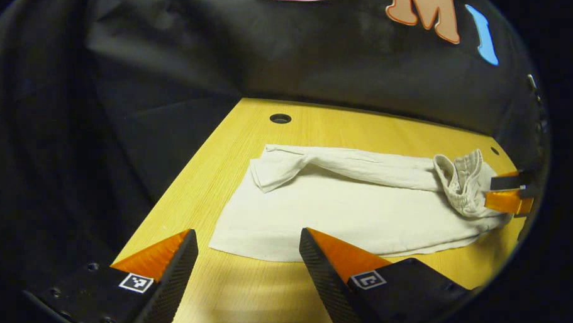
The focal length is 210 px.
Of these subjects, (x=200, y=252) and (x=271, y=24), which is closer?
(x=200, y=252)

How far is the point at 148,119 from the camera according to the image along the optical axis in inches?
21.82

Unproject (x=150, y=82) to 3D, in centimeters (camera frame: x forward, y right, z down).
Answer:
(46.5, -40.5, -27.3)

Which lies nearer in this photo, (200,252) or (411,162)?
(200,252)

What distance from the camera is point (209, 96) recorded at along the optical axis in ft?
1.756

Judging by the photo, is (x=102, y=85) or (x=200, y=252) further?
(x=102, y=85)

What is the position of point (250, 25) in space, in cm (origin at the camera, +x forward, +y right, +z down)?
(37.9, -7.0, -37.4)

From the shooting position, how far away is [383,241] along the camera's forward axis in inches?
8.17

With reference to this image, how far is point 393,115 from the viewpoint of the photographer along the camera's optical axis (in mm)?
596

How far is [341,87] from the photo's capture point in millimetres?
518

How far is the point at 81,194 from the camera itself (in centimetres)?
38.3

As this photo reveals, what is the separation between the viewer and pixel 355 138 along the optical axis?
449mm

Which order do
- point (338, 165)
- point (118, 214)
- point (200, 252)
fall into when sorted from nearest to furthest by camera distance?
1. point (200, 252)
2. point (338, 165)
3. point (118, 214)

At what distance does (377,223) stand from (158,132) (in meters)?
0.705

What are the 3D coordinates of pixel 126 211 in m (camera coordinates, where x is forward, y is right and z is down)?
(0.584, -0.609, 0.245)

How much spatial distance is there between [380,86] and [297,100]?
0.848 feet

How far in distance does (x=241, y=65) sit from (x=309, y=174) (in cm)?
38.2

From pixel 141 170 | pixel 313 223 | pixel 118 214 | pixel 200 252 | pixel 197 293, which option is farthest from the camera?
pixel 141 170

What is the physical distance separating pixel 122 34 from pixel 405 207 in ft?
2.685

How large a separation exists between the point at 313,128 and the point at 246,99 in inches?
10.05

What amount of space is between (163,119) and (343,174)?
1.927ft

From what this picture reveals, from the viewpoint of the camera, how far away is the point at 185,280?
0.304 ft

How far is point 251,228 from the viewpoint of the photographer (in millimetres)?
219
